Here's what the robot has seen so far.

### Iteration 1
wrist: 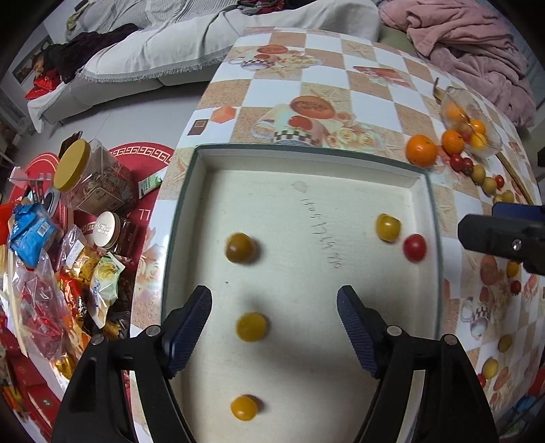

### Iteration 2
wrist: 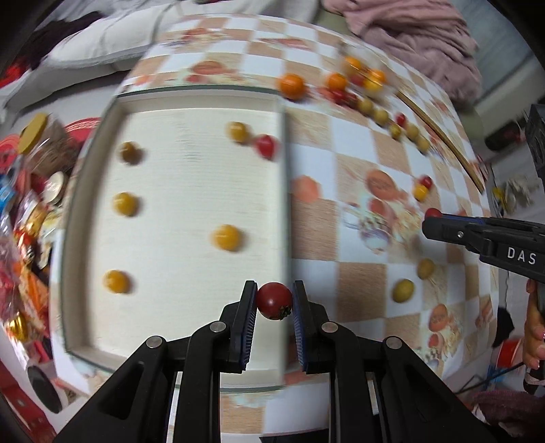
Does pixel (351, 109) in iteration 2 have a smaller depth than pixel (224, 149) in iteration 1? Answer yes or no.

No

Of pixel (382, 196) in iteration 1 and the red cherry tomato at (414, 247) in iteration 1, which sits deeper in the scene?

pixel (382, 196) in iteration 1

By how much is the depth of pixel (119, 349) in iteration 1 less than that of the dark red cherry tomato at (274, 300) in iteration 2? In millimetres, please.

51

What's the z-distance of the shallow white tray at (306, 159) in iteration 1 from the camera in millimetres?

167

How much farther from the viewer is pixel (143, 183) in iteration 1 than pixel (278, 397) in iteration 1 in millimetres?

271

